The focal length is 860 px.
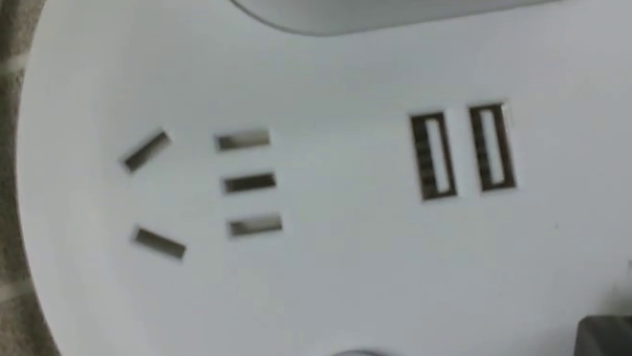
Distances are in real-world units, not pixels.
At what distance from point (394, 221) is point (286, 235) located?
16mm

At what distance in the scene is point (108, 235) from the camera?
127 millimetres

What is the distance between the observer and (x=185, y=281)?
12.6 cm

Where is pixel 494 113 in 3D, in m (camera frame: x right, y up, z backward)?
(0.026, 0.009, -0.127)

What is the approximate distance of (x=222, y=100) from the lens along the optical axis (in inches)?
4.98

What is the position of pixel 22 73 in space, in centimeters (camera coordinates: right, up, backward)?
(-5.2, 1.9, -15.3)

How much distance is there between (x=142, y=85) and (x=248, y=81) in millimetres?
15

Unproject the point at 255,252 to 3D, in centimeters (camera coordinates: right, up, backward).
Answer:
(-0.9, -1.1, -12.6)

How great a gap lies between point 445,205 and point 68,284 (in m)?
0.06

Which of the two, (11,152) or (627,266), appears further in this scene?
(11,152)

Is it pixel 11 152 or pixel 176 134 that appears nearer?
pixel 176 134

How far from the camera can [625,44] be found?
0.416 ft

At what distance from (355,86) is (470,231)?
2.7 centimetres

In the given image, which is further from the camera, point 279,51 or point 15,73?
point 15,73

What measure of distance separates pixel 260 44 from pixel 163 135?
0.02 meters

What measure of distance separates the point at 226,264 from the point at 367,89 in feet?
0.11

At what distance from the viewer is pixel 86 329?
0.13 m

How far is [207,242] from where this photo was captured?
126 mm

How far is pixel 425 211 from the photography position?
12.6 centimetres

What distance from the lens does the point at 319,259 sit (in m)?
0.13

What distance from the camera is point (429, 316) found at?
12.6cm
